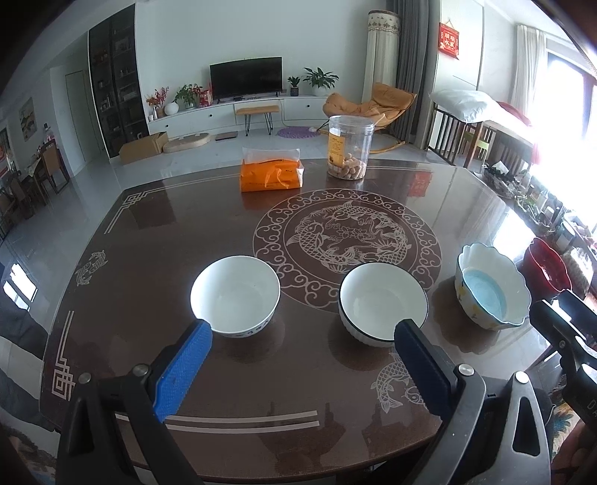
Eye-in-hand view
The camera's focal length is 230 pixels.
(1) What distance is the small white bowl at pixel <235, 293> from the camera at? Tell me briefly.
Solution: Roughly 29.9 cm.
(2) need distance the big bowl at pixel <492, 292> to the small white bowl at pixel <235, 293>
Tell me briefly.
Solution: Just about 44.1 cm.
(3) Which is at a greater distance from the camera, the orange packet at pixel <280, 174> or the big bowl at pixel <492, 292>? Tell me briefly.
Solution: The orange packet, by depth.
